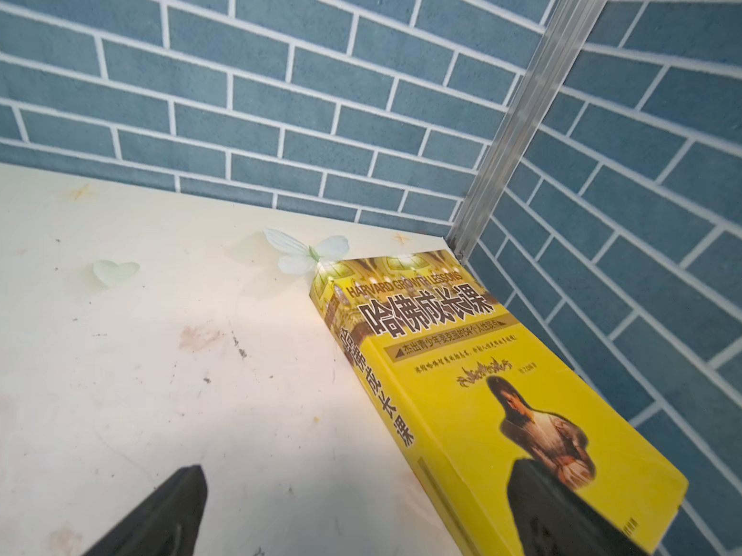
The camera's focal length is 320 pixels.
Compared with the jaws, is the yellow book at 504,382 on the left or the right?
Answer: right
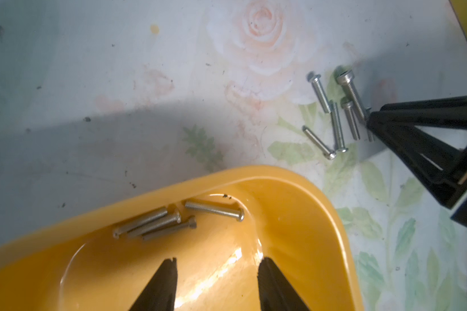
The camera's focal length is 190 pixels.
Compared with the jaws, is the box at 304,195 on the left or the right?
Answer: right
